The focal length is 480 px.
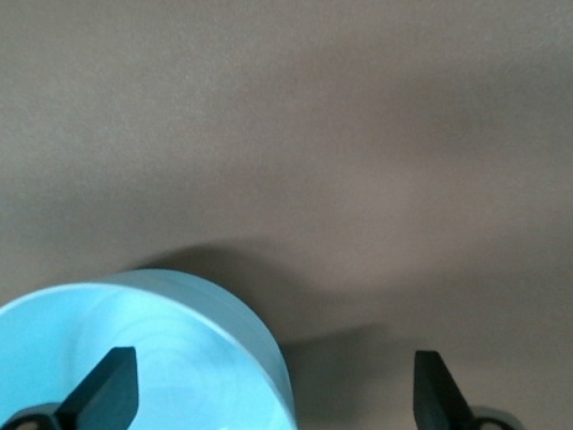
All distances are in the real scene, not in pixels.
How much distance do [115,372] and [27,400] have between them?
0.072 meters

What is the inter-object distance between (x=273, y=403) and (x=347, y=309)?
47mm

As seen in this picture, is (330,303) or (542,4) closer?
(542,4)

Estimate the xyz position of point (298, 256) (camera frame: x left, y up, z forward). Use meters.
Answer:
(-0.004, -0.015, 0.176)

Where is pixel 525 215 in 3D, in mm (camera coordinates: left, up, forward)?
(-82, 0, 160)

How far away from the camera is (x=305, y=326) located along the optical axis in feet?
0.597

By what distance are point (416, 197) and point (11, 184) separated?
0.503 ft

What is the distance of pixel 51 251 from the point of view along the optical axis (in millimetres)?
192

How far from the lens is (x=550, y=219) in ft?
0.521

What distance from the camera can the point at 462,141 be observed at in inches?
6.21

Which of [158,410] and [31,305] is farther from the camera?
[158,410]

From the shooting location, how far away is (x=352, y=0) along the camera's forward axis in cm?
15.3

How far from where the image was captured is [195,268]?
18.4 centimetres

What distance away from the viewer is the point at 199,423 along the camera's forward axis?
7.70 inches

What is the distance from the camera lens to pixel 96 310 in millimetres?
189

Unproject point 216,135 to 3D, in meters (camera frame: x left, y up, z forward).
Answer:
(0.025, 0.029, 0.171)

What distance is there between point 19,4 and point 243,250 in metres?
0.120

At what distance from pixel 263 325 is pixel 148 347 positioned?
1.92 inches

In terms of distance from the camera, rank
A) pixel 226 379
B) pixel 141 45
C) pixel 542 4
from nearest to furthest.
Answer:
pixel 542 4 < pixel 141 45 < pixel 226 379

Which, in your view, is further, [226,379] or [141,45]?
[226,379]

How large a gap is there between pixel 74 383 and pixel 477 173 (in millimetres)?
175

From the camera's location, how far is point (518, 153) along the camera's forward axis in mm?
156

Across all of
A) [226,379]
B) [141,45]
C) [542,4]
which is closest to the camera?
[542,4]
